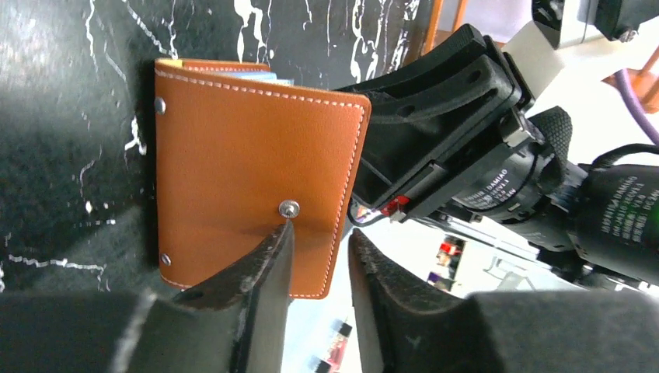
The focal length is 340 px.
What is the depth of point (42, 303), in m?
0.033
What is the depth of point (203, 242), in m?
0.152
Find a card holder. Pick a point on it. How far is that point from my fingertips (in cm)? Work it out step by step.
Where the fingertips would meet: pixel (318, 229), depth ≈ 14.9 cm
Card holder: pixel (259, 141), depth ≈ 13.1 cm
Forward = object depth - fingertip depth = 13.1 - 14.9 = -1.8 cm
Right of the fingertips ≈ -2.2 cm
Down from the fingertips ≈ -3.6 cm
Straight-line distance = √(forward² + right² + down²) = √((-1.8)² + (-2.2)² + (-3.6)²) = 4.6 cm
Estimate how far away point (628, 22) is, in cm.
13.1
